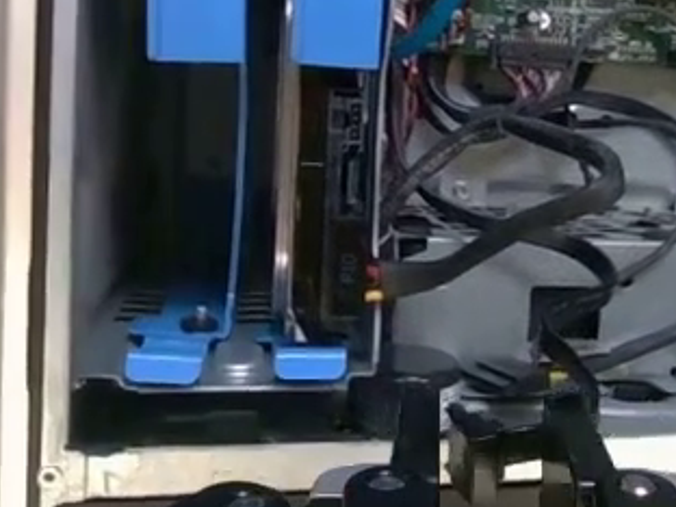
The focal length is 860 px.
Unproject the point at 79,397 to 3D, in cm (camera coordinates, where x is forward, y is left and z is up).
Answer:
(19.6, 5.6, -3.1)

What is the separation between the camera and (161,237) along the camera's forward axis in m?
0.341

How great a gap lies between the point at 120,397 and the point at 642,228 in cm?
18.4

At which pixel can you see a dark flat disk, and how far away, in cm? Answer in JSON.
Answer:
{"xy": [332, 178], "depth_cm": 20.3}

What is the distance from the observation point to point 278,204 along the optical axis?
20.6 centimetres

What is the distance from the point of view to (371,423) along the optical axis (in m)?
0.207

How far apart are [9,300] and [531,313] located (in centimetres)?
19.7

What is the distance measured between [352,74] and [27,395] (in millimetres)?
99

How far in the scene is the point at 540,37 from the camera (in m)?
0.335

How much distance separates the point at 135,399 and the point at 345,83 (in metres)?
0.086

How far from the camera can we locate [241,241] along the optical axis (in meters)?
0.240

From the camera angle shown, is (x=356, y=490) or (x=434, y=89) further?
(x=434, y=89)

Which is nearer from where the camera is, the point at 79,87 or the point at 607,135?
the point at 79,87

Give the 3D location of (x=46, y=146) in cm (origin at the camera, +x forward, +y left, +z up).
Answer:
(17.9, 5.9, 2.2)

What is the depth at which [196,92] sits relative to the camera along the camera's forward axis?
1.100ft

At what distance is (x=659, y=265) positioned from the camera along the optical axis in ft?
0.898

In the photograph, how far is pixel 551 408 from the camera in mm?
149

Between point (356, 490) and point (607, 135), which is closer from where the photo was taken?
point (356, 490)
